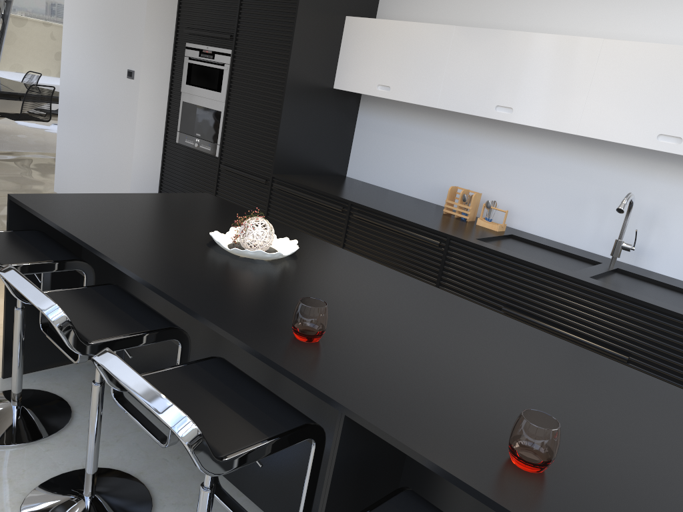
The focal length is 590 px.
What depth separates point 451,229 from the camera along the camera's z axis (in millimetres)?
3493

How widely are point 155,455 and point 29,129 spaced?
28.9ft

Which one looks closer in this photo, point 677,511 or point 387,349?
point 677,511

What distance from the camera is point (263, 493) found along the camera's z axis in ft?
6.67

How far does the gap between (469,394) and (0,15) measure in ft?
37.9

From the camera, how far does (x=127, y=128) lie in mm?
4975

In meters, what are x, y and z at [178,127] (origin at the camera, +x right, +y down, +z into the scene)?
(-1.37, -1.08, 4.97)

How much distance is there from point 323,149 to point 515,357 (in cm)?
309

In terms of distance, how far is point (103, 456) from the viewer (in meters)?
2.30

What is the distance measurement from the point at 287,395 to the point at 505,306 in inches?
64.9

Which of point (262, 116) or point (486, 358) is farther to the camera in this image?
point (262, 116)

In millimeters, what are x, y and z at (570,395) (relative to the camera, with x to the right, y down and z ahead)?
(611, 373, 1577)

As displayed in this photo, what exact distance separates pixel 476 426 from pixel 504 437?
0.21 feet

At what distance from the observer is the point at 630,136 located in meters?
3.12

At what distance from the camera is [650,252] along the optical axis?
341 centimetres

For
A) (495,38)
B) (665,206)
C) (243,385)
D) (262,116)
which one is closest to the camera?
(243,385)

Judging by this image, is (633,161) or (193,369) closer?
(193,369)

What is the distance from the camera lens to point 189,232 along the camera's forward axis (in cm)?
241

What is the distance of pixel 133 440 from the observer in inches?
95.5

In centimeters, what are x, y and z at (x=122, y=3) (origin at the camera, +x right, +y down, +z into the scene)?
(-181, -208, 488)

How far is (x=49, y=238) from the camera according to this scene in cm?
238

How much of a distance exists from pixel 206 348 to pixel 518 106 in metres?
2.38

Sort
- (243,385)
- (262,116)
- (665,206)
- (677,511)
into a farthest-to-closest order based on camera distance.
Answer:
(262,116) → (665,206) → (243,385) → (677,511)
